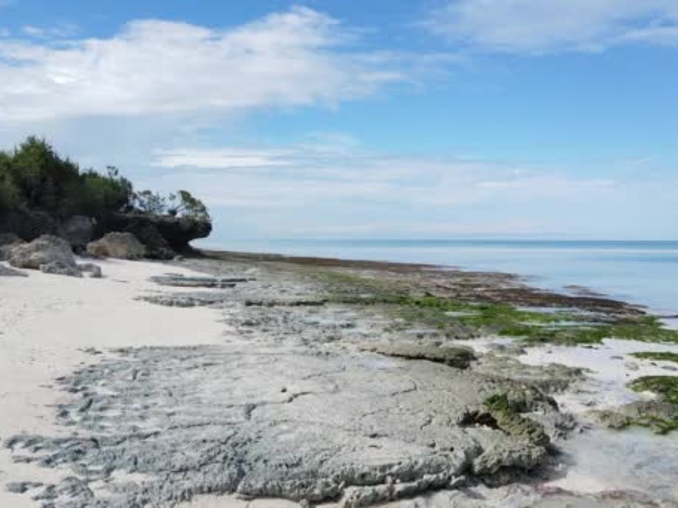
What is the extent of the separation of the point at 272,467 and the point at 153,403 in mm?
2280

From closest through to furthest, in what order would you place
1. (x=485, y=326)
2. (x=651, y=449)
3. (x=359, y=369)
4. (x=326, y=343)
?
(x=651, y=449) → (x=359, y=369) → (x=326, y=343) → (x=485, y=326)

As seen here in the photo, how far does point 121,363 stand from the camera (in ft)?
31.6

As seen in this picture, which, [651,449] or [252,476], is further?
[651,449]

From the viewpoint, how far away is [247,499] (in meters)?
5.59

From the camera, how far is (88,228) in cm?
3603

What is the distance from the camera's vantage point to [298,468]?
5.99m

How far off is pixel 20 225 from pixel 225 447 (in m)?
28.7

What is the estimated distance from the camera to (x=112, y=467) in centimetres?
578

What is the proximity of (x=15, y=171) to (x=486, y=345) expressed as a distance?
32.4 meters

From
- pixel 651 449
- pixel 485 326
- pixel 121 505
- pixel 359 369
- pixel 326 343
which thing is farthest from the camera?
pixel 485 326

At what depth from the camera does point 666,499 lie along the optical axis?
6285mm

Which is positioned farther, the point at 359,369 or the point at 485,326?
the point at 485,326

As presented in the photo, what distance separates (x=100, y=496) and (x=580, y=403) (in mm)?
6613

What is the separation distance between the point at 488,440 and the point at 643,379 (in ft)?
17.1

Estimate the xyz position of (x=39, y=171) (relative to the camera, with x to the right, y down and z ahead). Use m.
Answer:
(-17.08, -4.70, 39.03)

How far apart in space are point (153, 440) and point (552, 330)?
40.2ft

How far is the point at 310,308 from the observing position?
61.6ft

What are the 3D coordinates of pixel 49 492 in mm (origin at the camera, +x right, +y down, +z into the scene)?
(-2203, 1819, 5217)

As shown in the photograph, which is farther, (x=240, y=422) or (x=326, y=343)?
(x=326, y=343)

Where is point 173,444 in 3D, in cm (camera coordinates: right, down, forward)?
(-153, 177, 638)

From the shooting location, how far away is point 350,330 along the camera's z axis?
14.9m

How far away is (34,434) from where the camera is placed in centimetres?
636
